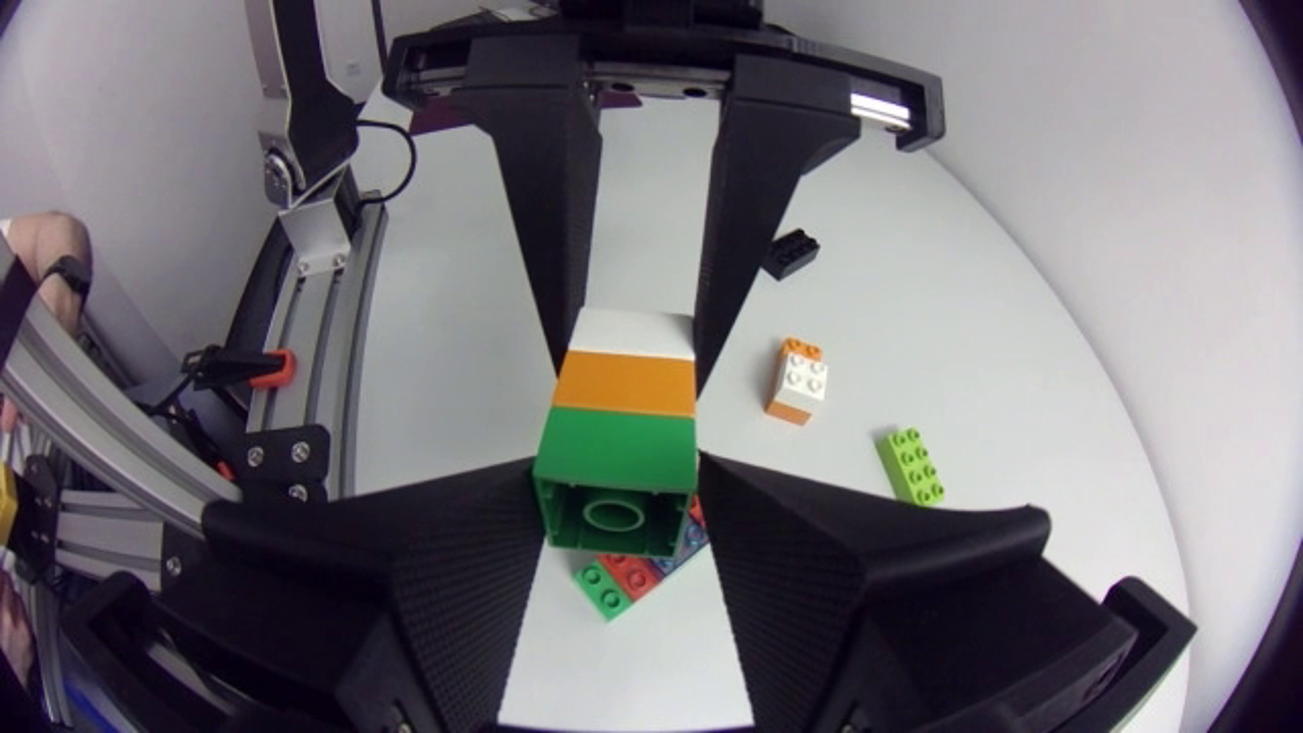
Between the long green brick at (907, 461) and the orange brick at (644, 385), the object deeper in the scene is the long green brick.
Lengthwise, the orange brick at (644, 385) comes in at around 0.031 m.
